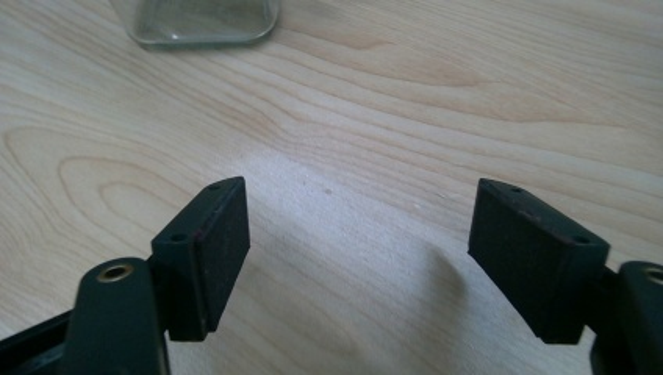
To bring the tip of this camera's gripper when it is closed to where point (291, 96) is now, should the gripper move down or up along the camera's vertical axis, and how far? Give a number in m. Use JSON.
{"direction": "up", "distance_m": 0.046}

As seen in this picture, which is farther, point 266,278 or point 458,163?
point 458,163

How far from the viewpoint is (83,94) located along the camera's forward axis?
144 millimetres

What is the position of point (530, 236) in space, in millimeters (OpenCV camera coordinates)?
(42, 10, 71)

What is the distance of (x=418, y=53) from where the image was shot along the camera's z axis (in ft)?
0.537

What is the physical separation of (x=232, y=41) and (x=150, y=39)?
39 mm

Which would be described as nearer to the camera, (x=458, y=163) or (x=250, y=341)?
(x=250, y=341)

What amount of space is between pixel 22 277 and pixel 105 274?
70 mm

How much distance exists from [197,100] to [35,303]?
0.293ft

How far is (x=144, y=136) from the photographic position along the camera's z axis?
13.3 centimetres

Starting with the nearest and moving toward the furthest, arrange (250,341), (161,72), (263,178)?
1. (250,341)
2. (263,178)
3. (161,72)

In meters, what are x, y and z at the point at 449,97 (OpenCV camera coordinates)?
(0.052, -0.039, 0.149)

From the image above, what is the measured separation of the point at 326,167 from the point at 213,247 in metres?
0.065

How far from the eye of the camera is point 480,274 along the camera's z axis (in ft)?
0.354

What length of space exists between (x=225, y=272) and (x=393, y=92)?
0.108m

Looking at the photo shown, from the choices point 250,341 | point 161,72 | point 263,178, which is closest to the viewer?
point 250,341

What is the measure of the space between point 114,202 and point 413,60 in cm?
13.9

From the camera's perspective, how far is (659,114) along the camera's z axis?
14.7 cm

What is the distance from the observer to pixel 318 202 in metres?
0.120

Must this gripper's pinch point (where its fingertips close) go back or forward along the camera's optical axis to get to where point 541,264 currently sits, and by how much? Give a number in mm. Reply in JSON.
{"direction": "back", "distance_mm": 44}

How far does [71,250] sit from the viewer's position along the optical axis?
109mm

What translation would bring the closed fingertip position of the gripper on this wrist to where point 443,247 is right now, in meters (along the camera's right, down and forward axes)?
(0.028, 0.013, 0.000)

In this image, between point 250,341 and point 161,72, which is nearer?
point 250,341

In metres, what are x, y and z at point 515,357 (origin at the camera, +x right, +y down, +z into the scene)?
(0.052, 0.048, 0.096)

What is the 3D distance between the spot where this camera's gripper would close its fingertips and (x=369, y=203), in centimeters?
0.9

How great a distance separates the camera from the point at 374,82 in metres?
0.153

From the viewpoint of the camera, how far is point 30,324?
9.7cm
